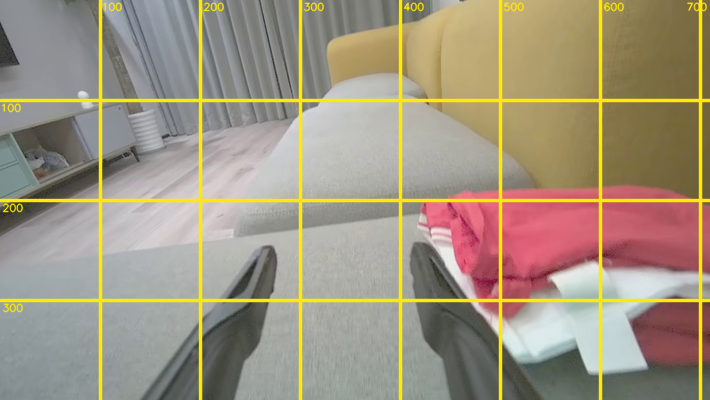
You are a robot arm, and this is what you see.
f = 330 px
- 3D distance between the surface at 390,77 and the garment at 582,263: 222.0 cm
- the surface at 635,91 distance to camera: 45.3 cm
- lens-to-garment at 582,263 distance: 19.0 cm
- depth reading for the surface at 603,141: 49.3 cm
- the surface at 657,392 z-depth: 16.8 cm
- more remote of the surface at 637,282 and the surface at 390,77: the surface at 390,77
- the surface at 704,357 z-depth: 16.6 cm
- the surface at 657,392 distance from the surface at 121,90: 395.0 cm
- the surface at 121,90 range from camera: 310.4 cm
